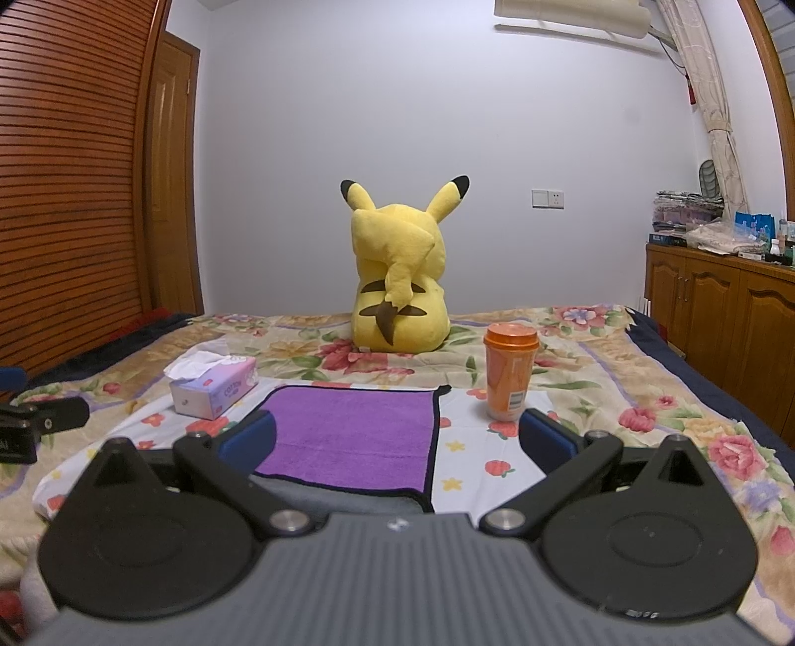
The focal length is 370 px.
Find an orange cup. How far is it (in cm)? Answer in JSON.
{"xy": [512, 344], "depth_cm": 48.3}
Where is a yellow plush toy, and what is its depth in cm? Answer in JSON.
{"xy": [398, 245], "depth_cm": 78.8}
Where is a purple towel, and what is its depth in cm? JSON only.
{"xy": [341, 438], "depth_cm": 47.8}
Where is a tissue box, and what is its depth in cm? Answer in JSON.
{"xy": [205, 395], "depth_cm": 50.4}
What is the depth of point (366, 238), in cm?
80.7
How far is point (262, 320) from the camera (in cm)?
113.8
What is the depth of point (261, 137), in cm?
173.2
